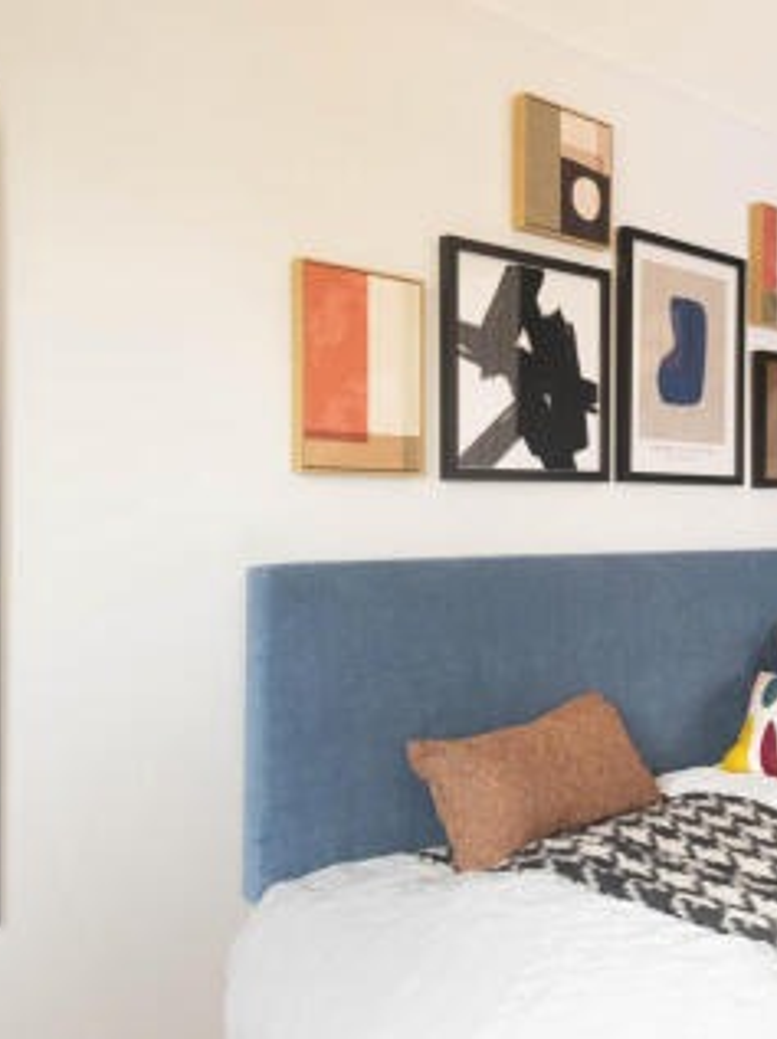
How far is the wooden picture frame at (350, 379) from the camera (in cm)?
162.5
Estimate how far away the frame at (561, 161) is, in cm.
193.3
